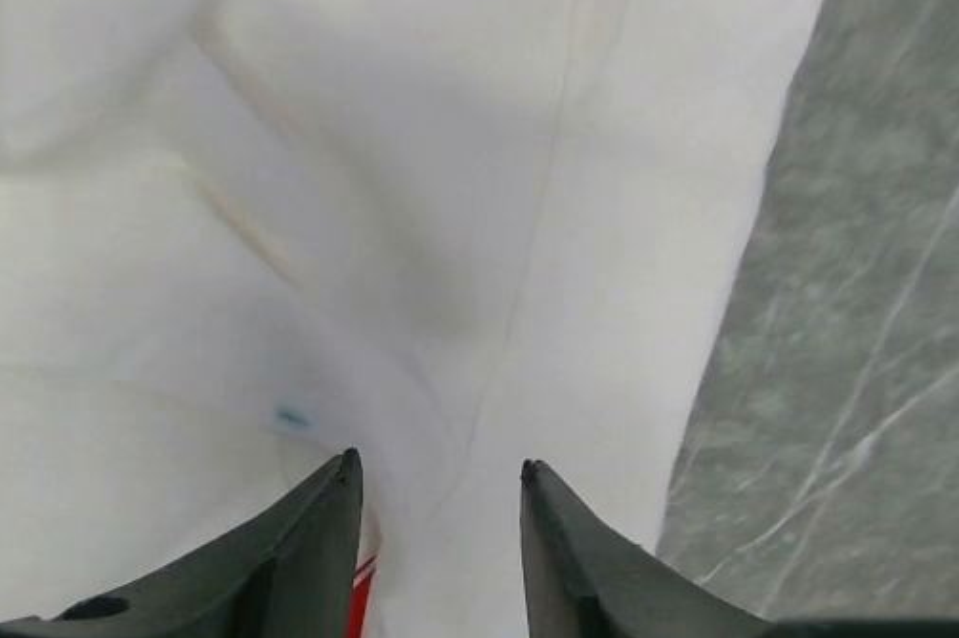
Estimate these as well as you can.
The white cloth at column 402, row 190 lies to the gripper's left.
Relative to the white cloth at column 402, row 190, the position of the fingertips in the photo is lower.
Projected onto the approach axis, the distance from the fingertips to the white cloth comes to 3.6 inches.
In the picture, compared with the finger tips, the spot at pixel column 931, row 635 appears lower.
